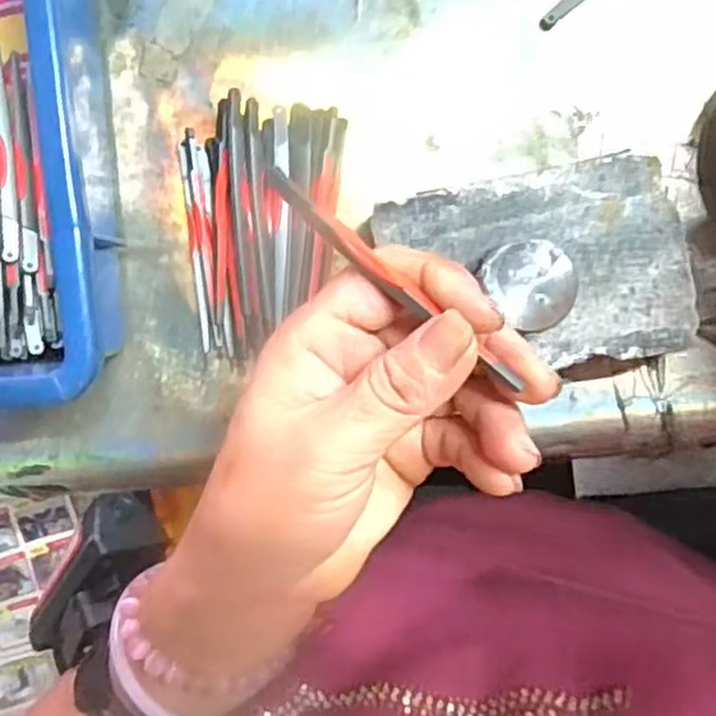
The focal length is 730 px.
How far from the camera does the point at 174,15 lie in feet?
1.100

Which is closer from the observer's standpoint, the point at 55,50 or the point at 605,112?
the point at 55,50

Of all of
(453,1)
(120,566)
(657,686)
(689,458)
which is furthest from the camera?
(689,458)

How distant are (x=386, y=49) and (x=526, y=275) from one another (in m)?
0.133

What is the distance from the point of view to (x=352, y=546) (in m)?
0.249

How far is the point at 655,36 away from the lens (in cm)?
31.5

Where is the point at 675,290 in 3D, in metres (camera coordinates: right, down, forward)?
(0.121, -0.027, 0.289)

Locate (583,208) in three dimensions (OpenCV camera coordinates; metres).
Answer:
(0.088, -0.059, 0.290)

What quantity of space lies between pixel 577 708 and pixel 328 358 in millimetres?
143

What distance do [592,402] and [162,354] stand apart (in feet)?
0.660

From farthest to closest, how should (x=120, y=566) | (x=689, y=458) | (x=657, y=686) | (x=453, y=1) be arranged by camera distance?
(x=689, y=458) > (x=453, y=1) > (x=120, y=566) > (x=657, y=686)

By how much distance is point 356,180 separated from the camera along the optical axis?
0.332 meters

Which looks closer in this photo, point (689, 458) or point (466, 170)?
point (466, 170)

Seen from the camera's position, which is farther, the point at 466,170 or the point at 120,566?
the point at 466,170

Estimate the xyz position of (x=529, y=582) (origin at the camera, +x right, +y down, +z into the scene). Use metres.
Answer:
(0.076, 0.099, 0.346)

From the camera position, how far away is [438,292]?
0.706 ft

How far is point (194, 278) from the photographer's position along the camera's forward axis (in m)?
0.343

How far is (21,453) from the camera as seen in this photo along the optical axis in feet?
1.195

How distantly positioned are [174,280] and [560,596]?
0.224m

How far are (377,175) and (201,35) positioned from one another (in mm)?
110

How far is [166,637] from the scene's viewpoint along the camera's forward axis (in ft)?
0.816

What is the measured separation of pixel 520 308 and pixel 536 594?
0.135 metres

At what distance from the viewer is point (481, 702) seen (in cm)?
26.8
